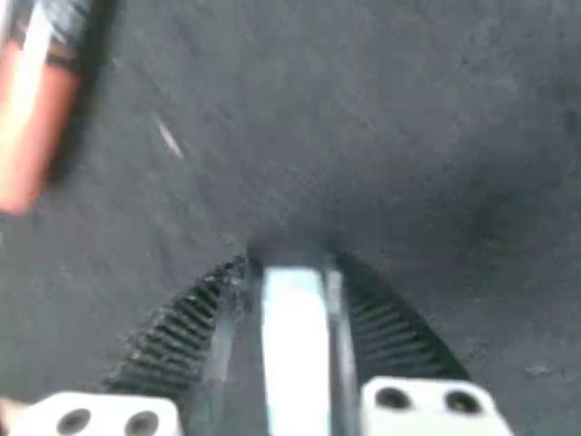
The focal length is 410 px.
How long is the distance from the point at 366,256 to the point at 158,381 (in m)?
0.070

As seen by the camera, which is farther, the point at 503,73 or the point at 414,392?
the point at 503,73

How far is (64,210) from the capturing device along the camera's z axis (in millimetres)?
125

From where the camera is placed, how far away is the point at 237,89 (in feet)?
0.379

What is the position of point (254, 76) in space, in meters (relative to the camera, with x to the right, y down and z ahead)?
(-0.009, -0.038, 0.115)

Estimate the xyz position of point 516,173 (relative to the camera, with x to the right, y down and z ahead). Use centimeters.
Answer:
(6.9, -1.2, 12.3)

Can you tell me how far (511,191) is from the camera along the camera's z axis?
0.408 feet

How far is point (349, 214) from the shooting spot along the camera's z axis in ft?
0.405

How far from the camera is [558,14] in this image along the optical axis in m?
0.117

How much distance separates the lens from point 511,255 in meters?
0.129

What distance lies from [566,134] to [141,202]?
0.418ft

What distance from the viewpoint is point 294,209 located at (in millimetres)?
123

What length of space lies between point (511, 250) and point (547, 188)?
21 millimetres

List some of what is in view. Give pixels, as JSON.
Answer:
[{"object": "pale blue-white bar", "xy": [295, 345]}]

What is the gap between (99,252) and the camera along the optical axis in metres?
0.127

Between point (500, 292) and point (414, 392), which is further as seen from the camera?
point (500, 292)

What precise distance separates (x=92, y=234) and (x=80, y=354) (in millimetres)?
42
